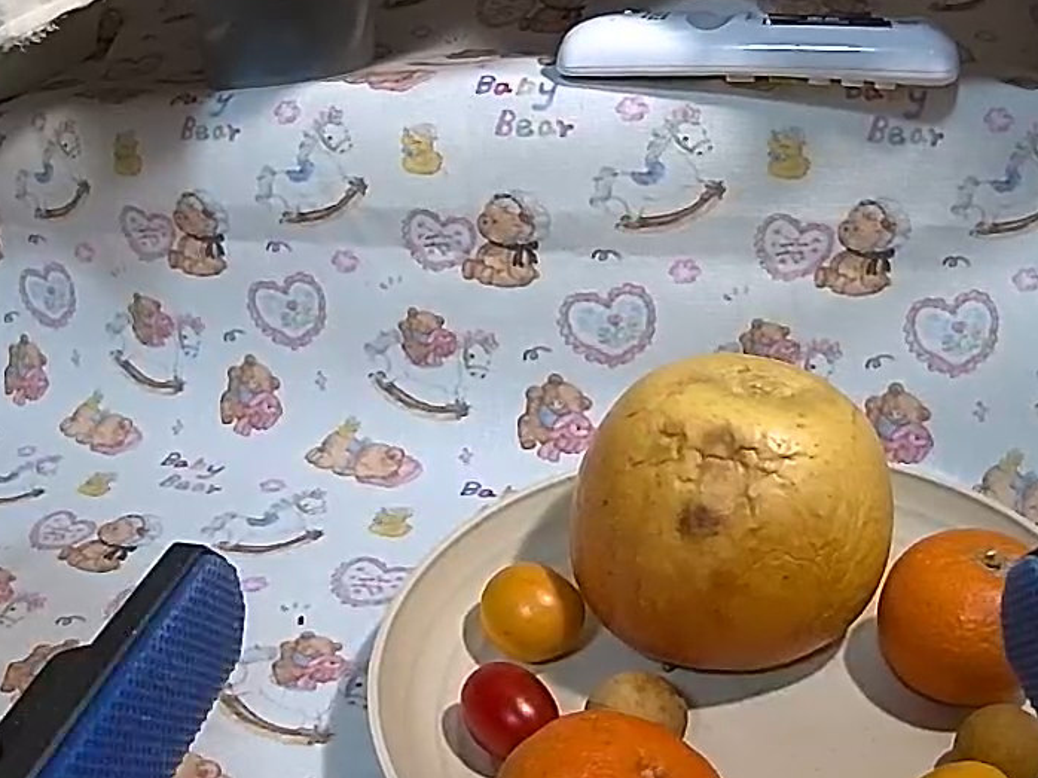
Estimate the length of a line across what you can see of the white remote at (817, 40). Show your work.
Physical size: about 13.4 cm
Opposite edges: (567, 34), (954, 44)
Apparent size = sqrt((954 - 567)^2 + (44 - 34)^2) = 387 px
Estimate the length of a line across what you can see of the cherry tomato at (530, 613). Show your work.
Physical size: about 2.8 cm
Opposite edges: (479, 613), (585, 613)
Apparent size = 585 - 479 = 106 px
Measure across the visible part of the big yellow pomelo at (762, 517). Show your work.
Physical size: about 8.0 cm
Opposite edges: (576, 491), (890, 536)
Apparent size = sqrt((890 - 576)^2 + (536 - 491)^2) = 317 px
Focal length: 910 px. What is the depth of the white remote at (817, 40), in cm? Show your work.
Distance = focal length * physical size / apparent size = 910 * 13.4 / 387 = 31.5 cm
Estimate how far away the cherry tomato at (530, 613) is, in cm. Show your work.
Distance = focal length * physical size / apparent size = 910 * 2.8 / 106 = 24.0 cm
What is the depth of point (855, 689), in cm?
22.0
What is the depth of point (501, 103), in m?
0.319
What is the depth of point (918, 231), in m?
0.320
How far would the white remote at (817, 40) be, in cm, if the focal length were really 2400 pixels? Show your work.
Distance = focal length * physical size / apparent size = 2400 * 13.4 / 387 = 83.1 cm
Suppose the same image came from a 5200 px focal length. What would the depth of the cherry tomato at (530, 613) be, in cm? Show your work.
Distance = focal length * physical size / apparent size = 5200 * 2.8 / 106 = 137.4 cm
